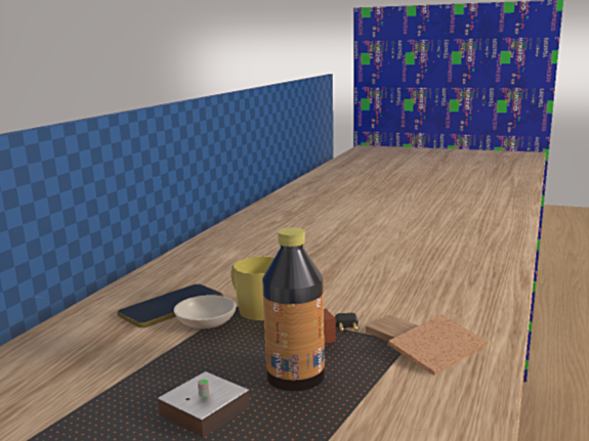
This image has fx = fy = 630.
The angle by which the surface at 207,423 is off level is 89 deg.
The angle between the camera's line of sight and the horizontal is 16 deg.
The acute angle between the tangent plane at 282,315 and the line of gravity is 0 deg.
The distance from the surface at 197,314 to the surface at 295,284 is 0.289 m.
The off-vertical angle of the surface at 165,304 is 90 deg.
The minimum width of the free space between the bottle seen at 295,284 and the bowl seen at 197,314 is 0.127 m.
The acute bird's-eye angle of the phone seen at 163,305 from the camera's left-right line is 44 deg.
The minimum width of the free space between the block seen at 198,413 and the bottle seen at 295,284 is 0.048 m.
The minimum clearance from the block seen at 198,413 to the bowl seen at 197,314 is 0.140 m.
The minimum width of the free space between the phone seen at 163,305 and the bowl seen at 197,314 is 0.013 m.
